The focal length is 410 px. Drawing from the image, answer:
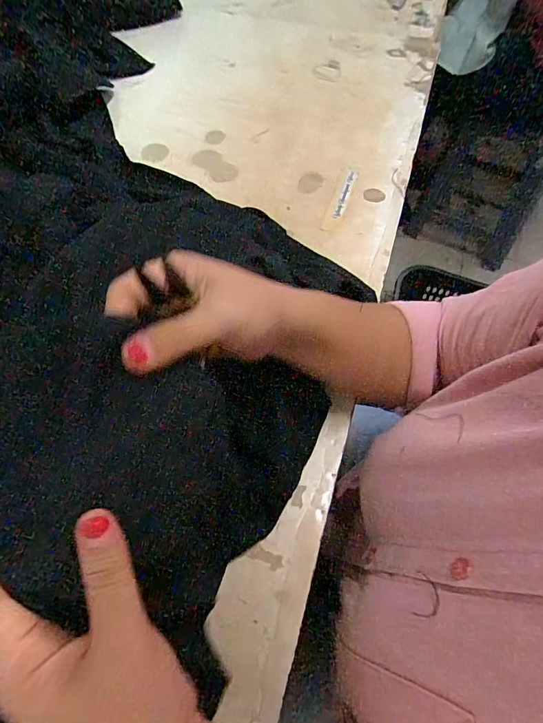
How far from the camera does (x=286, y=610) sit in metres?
0.30

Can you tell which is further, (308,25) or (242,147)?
(308,25)

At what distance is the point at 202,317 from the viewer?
21.4cm

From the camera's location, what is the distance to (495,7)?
0.88m

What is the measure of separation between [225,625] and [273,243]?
1.106 feet

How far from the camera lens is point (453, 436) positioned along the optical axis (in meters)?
0.25

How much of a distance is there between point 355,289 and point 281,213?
0.14 m

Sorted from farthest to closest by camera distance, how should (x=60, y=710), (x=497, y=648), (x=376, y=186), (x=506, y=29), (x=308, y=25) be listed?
(x=506, y=29), (x=308, y=25), (x=376, y=186), (x=497, y=648), (x=60, y=710)

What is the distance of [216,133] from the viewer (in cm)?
54.9

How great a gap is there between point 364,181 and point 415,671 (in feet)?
1.61

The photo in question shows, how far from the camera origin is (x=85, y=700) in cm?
16.3

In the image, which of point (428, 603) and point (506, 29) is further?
point (506, 29)

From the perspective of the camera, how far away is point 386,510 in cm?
28.6

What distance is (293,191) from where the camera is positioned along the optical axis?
0.51m

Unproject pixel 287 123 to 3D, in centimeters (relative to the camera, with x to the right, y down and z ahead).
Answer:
(2.2, -32.8, 56.4)

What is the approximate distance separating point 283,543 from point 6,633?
0.20m

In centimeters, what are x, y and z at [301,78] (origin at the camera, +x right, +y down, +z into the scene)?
(4.5, -42.3, 61.0)

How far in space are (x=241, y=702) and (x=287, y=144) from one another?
584 millimetres

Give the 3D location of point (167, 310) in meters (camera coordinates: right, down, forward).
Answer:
(-0.057, -0.028, 0.225)

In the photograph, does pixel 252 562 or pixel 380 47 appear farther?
pixel 380 47

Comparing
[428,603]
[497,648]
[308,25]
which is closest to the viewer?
[497,648]

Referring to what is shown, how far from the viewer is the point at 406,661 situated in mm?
216

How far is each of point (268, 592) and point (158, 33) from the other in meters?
0.84
